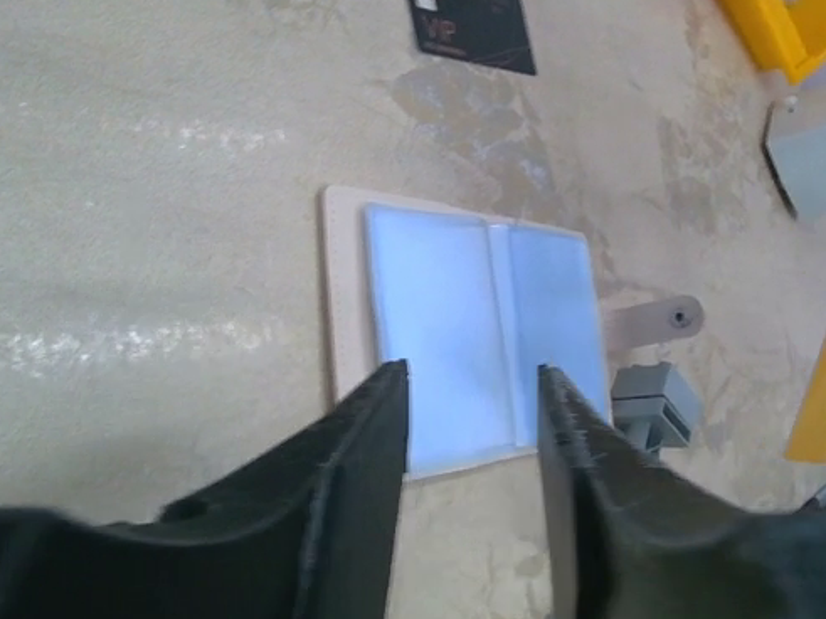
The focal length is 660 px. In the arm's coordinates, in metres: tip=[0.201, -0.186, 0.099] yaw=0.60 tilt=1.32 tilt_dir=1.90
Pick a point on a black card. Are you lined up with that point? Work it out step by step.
Black card: at (465, 7)
Spot straight below the gripper: (281, 413)
Gap right in the picture ~ 0.063 m
Gap up in the picture ~ 0.195 m
Picture right, in the arm's axes = (cos(yaw), sin(yaw)) = (cos(0.60), sin(0.60)) = (0.825, 0.565)
Picture up, in the arm's axes = (-sin(yaw), cos(yaw)) = (-0.565, 0.825)
Move = gap right * picture right + gap up * picture up = 0.063 * (0.825, 0.565) + 0.195 * (-0.565, 0.825) = (-0.058, 0.196) m
Target = tip + move = (0.201, -0.186) + (-0.058, 0.196) = (0.143, 0.010) m
Length of the move = sqrt((-0.058)**2 + 0.196**2) = 0.204 m
Lined up (within 0.02 m)? 0.204 >= 0.02, so no
